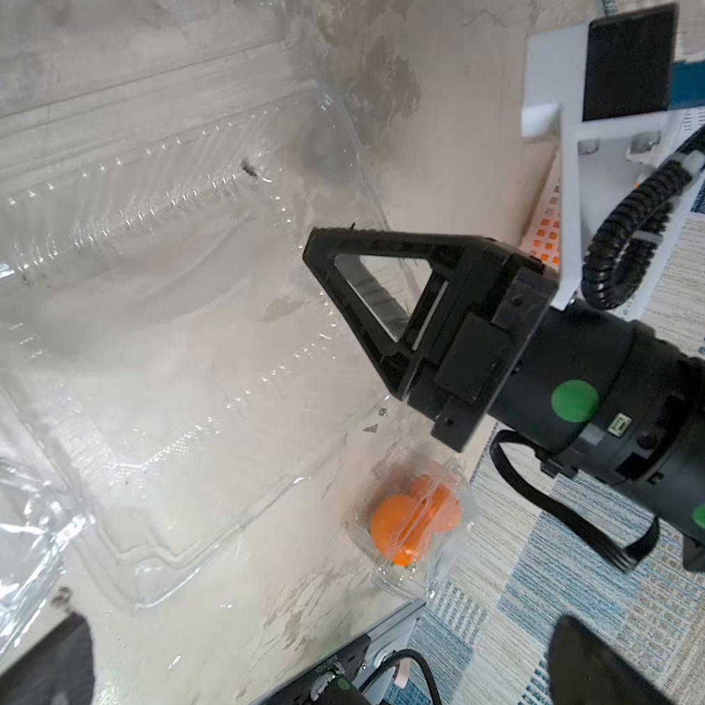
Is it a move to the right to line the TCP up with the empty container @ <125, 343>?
No
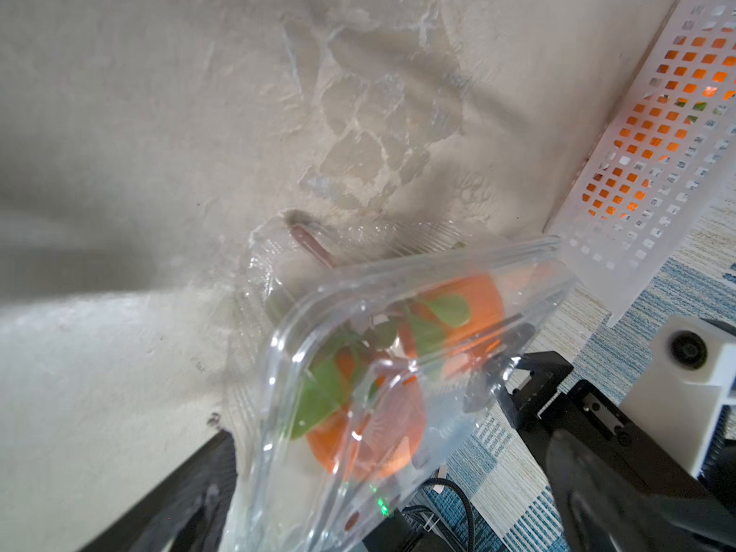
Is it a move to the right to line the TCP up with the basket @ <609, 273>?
Yes
